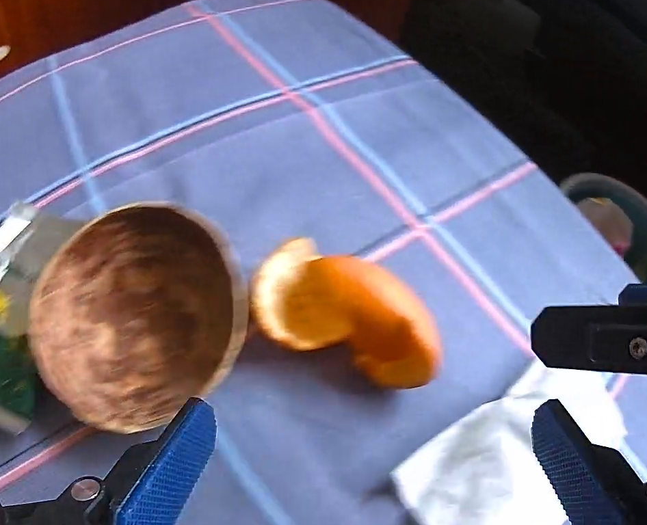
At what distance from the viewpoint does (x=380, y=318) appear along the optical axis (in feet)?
0.59

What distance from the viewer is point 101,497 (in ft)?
0.22

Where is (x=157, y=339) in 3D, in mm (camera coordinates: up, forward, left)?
(-37, 197, 83)

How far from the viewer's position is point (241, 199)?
0.25 m

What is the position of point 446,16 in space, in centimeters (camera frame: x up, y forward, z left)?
(48.1, 69.2, -22.1)

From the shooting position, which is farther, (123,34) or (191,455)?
(123,34)

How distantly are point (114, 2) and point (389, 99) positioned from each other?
898 mm

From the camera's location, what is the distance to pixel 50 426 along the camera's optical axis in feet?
0.54

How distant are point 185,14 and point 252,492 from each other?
0.43 m

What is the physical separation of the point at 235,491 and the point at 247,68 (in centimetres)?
30.7

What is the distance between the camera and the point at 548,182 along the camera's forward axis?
0.30m

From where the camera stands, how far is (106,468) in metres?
0.16

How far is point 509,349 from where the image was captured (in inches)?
8.59

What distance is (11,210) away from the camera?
0.21m

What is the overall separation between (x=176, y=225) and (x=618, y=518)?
0.20m

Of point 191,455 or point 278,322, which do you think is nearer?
point 191,455

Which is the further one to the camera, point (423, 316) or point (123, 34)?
point (123, 34)

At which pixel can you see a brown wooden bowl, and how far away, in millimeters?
(133, 318), 198 millimeters
